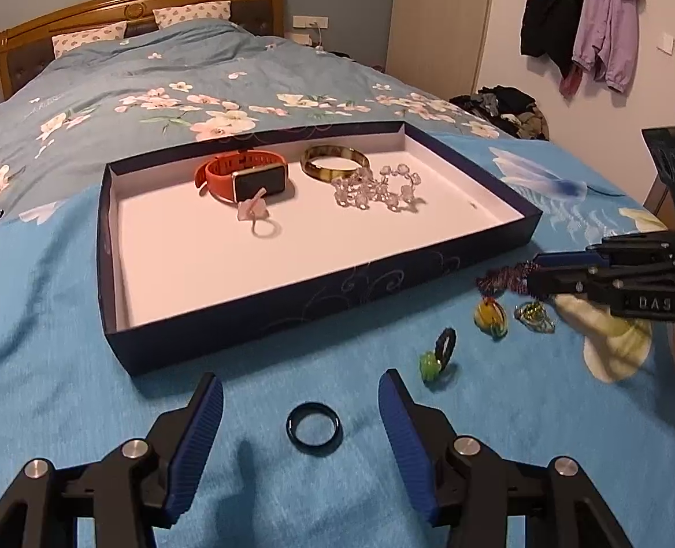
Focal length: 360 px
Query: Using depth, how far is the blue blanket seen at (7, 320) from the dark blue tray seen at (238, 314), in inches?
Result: 5.9in
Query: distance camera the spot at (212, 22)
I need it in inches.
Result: 57.5in
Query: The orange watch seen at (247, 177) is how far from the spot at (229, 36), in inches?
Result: 67.6in
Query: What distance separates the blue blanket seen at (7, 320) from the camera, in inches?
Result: 5.5in
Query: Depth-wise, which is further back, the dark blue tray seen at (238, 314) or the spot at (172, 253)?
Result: The spot at (172, 253)
